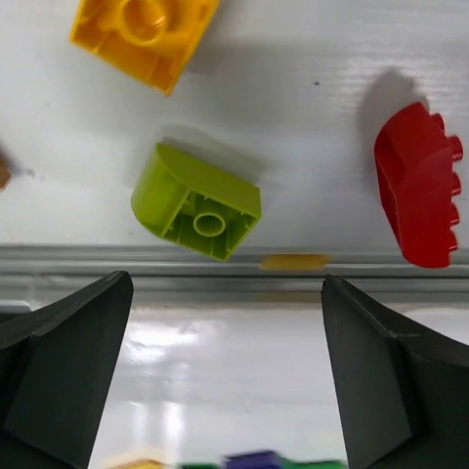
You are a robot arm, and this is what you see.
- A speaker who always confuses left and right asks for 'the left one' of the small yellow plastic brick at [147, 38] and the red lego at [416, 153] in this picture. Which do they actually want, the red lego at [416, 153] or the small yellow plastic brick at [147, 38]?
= the red lego
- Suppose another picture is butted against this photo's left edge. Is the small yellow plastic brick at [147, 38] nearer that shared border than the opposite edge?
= yes
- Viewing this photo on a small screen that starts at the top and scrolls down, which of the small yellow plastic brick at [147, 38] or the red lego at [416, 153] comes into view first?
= the small yellow plastic brick
